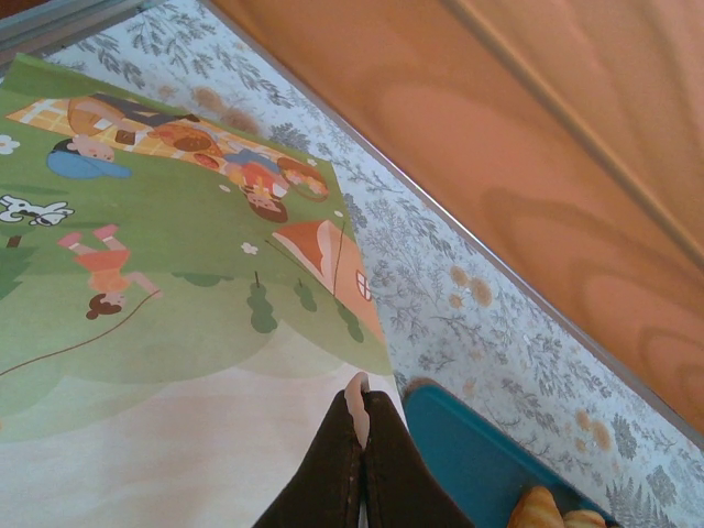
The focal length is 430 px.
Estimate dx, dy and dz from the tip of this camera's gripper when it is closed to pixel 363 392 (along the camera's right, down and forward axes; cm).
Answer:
(0.1, -0.6, -0.7)

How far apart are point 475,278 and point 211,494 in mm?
442

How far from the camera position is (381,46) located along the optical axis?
1.637ft

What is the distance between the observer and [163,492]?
18.9 centimetres

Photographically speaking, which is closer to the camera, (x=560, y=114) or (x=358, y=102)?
(x=560, y=114)

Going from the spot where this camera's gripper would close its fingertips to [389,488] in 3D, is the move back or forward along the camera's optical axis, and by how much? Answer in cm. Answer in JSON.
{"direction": "back", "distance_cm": 4.0}

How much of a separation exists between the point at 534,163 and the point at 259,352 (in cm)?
44.2

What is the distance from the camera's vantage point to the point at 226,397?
0.710ft

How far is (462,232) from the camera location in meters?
0.601

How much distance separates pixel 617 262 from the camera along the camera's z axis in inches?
23.11

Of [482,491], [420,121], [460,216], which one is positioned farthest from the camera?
[460,216]

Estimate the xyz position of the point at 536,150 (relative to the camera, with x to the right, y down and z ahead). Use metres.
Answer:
(0.223, -0.137, 0.519)

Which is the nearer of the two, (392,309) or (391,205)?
(392,309)

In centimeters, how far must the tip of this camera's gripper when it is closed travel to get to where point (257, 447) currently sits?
14.2

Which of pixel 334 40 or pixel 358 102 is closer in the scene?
pixel 334 40

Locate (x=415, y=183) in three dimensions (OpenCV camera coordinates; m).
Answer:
(0.089, -0.113, 0.610)

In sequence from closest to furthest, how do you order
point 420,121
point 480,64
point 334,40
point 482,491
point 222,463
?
point 222,463 < point 482,491 < point 480,64 < point 334,40 < point 420,121

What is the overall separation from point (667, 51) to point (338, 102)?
0.358 meters

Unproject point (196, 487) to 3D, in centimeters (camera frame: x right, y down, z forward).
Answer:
(-7.2, 10.3, 19.5)

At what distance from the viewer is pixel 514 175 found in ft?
1.808

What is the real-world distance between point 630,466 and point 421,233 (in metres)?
0.437

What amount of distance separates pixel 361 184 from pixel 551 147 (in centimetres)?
23.2

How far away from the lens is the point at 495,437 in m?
0.464

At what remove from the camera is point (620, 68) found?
1.413 feet

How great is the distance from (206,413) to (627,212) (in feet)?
1.793

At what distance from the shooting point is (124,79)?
0.396m

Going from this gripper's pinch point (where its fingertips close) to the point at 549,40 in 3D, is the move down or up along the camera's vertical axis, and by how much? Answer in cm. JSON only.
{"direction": "up", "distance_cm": 26.2}
